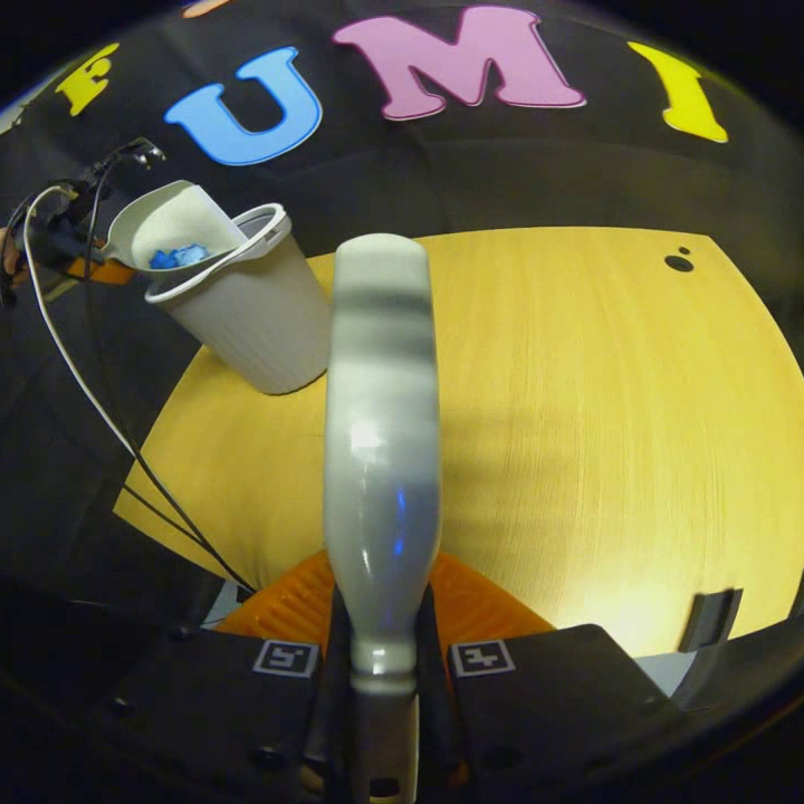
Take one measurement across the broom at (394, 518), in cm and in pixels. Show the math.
Actual size ≈ 3.3 cm
Opposite edges: (323, 518), (440, 518)
Size in the image = 440 - 323 = 117 px
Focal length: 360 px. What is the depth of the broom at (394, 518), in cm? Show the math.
Distance from the camera = focal length · actual size / size in the image = 360 · 3.3 / 117 = 10.2 cm
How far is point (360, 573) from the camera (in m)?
0.09
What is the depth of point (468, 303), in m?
0.49
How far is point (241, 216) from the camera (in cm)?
42.7
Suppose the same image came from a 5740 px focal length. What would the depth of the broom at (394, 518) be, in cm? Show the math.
Distance from the camera = focal length · actual size / size in the image = 5740 · 3.3 / 117 = 161.9 cm
